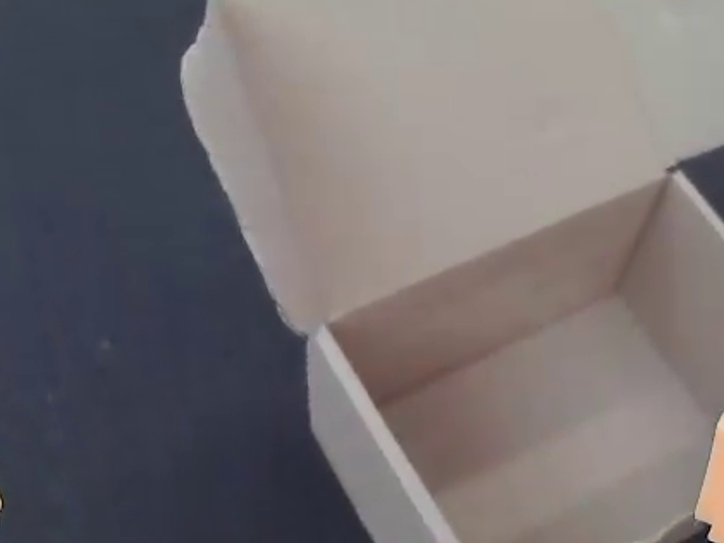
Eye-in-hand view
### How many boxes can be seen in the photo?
There is one box.

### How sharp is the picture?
Rather soft and slightly blurry

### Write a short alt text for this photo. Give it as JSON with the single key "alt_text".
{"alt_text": "An open, empty box with its lid raised, on a dark surface"}

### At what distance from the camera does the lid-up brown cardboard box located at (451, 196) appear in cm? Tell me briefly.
It's 35.8 cm away.

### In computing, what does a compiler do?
Translates source code into machine code

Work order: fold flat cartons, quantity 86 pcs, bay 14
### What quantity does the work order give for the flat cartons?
The work order gives a quantity of 86 pcs.

